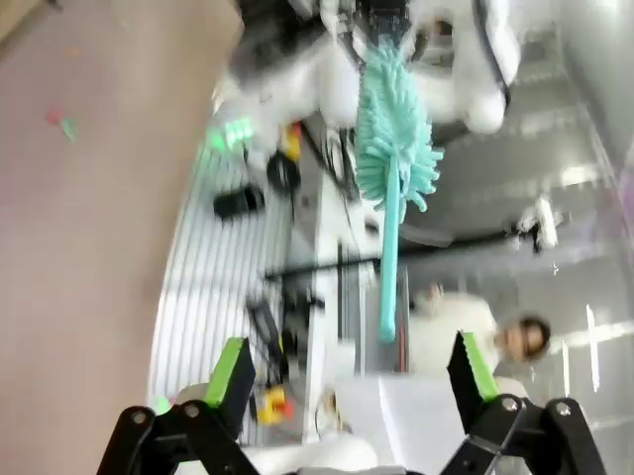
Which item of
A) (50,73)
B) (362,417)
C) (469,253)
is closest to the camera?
(50,73)

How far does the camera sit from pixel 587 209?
2.29 metres

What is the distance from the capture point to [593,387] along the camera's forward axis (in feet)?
6.08

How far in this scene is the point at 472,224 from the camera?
2.75m

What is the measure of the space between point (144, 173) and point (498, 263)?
2.63 metres

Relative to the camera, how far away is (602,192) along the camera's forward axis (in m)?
2.25

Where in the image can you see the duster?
(394, 138)

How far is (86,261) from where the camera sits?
413 millimetres

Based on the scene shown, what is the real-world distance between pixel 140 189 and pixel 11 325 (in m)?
0.29

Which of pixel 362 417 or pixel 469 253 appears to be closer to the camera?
pixel 362 417

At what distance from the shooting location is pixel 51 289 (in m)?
0.36

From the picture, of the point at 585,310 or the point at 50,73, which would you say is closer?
the point at 50,73

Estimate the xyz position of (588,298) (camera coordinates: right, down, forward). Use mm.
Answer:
(2005, 408, 2102)

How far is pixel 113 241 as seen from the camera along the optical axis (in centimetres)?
45.5

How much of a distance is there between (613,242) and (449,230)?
140.9 centimetres

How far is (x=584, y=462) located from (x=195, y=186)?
33.40 inches

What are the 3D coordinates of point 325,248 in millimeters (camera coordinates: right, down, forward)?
(23, 17, 1092)

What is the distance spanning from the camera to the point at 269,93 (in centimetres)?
81.9
